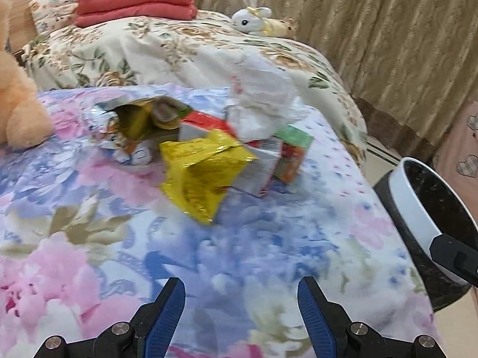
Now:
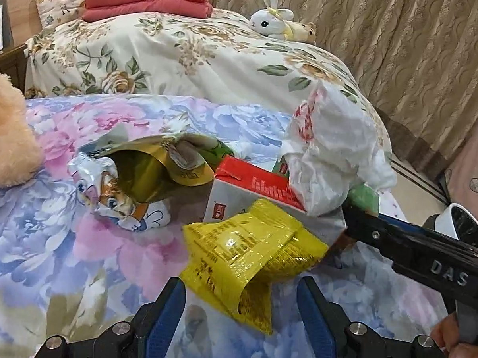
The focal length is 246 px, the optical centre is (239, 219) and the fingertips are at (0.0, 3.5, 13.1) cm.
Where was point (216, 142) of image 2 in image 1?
[186, 106]
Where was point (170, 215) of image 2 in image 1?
[150, 156]
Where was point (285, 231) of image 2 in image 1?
[222, 146]
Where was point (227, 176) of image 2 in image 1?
[190, 121]
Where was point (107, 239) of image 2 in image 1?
[102, 172]
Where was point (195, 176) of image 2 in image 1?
[171, 124]
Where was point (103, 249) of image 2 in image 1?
[98, 177]
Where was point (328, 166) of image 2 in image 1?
[256, 110]
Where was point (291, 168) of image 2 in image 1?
[230, 114]
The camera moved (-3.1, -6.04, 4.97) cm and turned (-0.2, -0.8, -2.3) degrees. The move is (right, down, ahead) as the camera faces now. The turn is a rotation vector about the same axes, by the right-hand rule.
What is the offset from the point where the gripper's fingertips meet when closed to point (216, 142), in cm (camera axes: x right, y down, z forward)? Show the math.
In image 1: (186, 106)
Lens distortion: too large to triangulate
Depth by eye ≈ 16.1 cm
Right of the camera ≈ -1.5 cm
Down from the camera ≈ -5.2 cm
Offset = (right, down, depth) − fingertips = (-1.5, -5.2, 16.1) − (0.0, 3.5, 13.1) = (-1.5, -8.7, 3.0) cm
Between the fingers? no
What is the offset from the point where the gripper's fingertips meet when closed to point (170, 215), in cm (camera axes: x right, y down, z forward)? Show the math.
In image 1: (150, 156)
Lens distortion: too large to triangulate
Depth by eye ≈ 16.0 cm
Right of the camera = (x − centre x) × depth / focal length = (170 − 239) × 16.0 / 246 = -4.5 cm
Down from the camera = (y − centre y) × depth / focal length = (215 − 219) × 16.0 / 246 = -0.3 cm
Offset = (right, down, depth) − fingertips = (-4.5, -0.3, 16.0) − (0.0, 3.5, 13.1) = (-4.5, -3.8, 2.9) cm
Between the fingers? no
